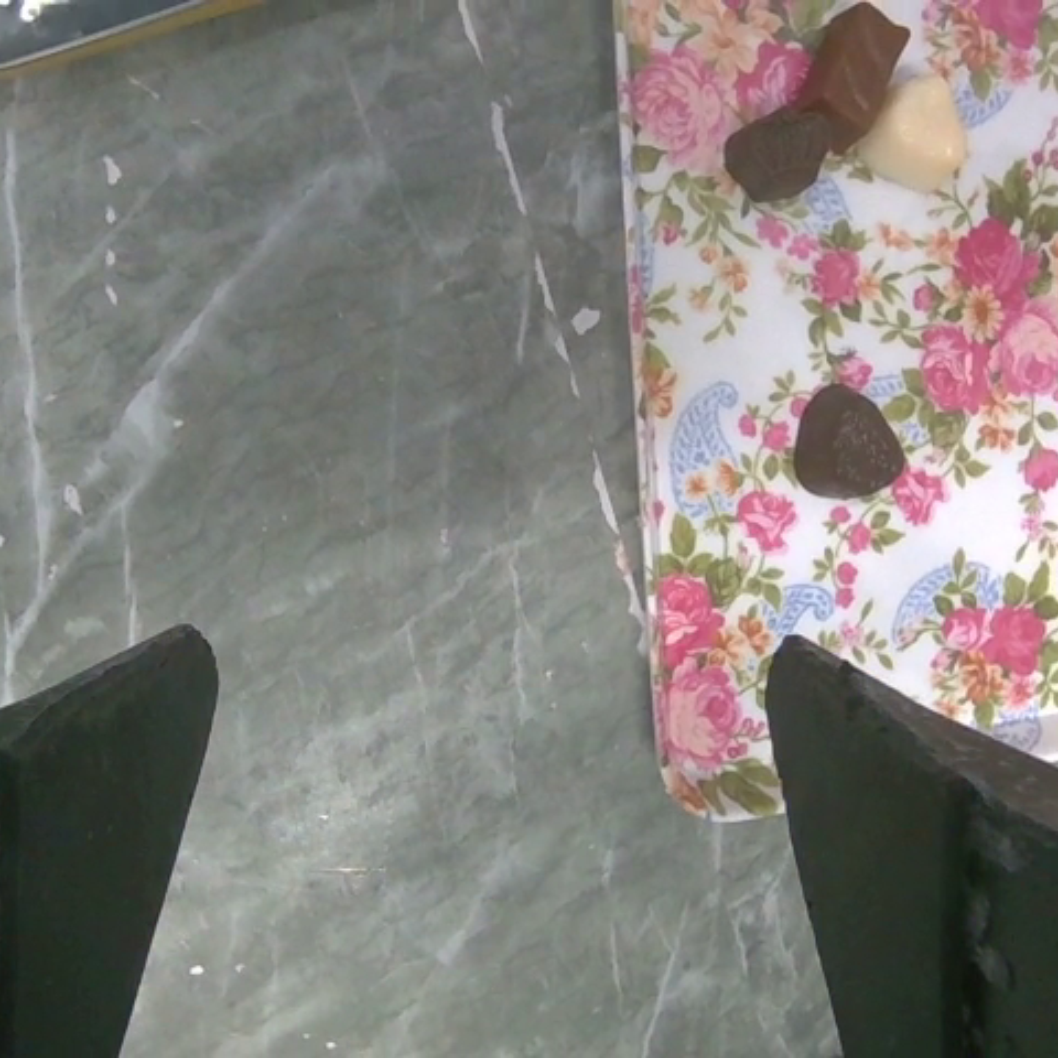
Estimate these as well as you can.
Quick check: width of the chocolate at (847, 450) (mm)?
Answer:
It's about 30 millimeters across.
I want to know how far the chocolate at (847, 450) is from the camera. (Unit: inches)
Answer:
The camera is 10.9 inches from the chocolate at (847, 450).
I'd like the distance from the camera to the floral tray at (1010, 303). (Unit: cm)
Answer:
30.6 centimeters or so.
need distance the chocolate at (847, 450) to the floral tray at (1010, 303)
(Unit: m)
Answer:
Roughly 0.086 meters in a straight line.
